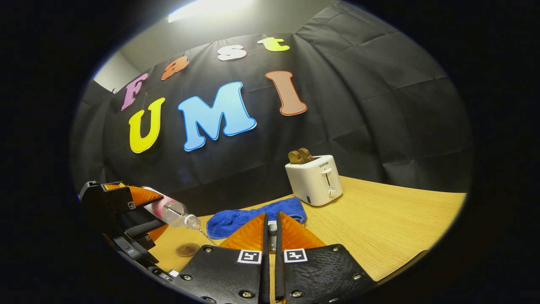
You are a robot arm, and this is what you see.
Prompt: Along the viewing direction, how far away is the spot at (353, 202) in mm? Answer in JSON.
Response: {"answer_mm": 305}

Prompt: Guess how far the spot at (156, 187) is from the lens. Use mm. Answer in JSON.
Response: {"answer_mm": 487}

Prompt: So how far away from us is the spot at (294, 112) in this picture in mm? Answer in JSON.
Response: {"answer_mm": 632}

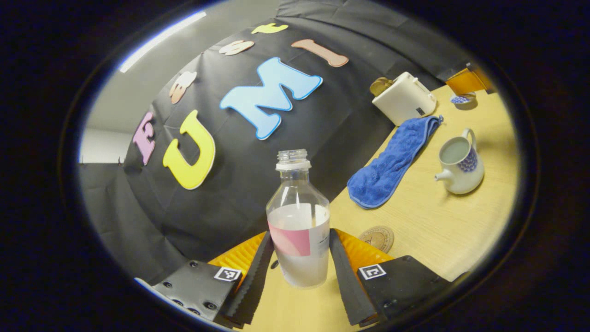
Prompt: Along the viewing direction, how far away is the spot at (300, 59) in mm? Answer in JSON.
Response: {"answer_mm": 502}

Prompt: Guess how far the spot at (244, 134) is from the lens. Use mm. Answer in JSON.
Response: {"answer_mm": 527}

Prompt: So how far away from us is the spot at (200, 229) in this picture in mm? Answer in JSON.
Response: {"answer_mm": 559}

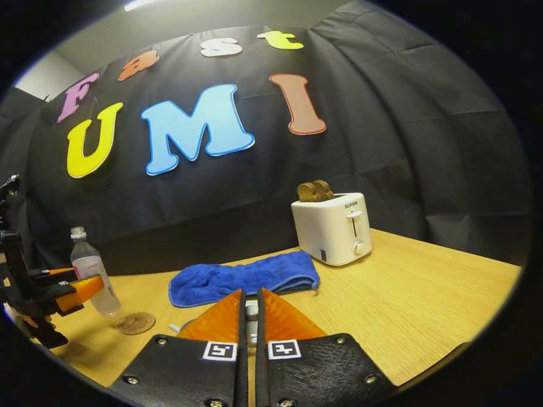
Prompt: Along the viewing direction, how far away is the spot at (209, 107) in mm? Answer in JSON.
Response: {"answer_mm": 539}

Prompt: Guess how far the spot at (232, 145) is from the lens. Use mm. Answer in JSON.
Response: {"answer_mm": 542}

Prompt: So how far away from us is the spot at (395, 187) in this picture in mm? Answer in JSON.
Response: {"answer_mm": 550}

